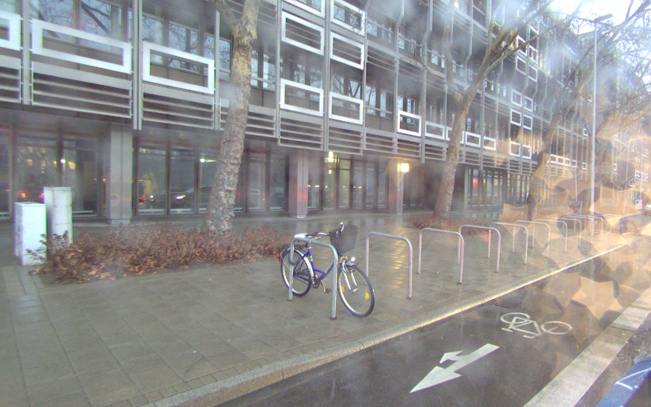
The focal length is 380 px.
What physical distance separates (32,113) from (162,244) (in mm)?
6688

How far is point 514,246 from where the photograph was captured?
10.2 metres

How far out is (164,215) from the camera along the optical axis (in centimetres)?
1504

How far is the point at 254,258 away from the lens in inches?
303

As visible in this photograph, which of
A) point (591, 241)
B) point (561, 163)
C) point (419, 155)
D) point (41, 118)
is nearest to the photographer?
point (41, 118)

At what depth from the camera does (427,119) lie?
25.2m

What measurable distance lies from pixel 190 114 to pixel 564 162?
39.8 metres

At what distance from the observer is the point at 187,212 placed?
1636 cm

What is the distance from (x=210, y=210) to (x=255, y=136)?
6891 millimetres

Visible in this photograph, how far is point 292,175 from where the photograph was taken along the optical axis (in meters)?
17.2

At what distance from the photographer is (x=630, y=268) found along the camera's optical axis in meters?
8.29

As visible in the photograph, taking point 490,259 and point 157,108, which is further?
point 157,108

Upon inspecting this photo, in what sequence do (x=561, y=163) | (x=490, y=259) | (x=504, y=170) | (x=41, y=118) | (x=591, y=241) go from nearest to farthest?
(x=490, y=259)
(x=41, y=118)
(x=591, y=241)
(x=504, y=170)
(x=561, y=163)

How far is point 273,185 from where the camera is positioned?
76.8ft

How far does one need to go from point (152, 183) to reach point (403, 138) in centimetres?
2193

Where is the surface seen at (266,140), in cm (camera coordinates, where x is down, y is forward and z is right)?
(-250, 1539, -241)

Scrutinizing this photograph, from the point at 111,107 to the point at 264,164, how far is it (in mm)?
8445

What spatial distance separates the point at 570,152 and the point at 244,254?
48845mm

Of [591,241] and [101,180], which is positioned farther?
[101,180]

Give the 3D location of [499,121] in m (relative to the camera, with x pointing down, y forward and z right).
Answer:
(-6.53, 31.02, 14.45)

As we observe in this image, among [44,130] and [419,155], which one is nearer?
[44,130]

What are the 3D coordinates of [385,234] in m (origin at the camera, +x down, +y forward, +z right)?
(0.98, 12.53, 2.01)

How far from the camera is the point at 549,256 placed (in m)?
9.34
